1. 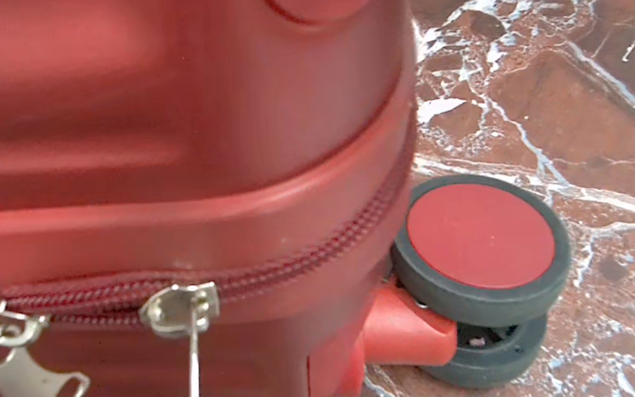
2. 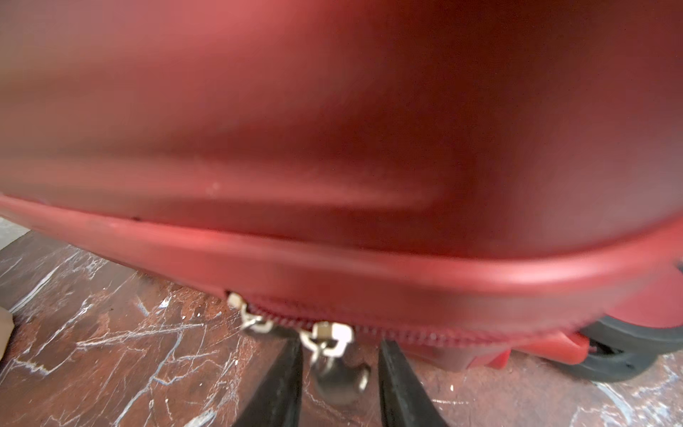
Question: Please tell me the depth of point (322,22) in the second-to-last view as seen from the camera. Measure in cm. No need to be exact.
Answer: Around 8 centimetres.

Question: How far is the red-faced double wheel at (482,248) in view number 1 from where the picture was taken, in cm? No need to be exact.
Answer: It's 19 centimetres away.

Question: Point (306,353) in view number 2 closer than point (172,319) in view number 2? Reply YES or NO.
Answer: YES.

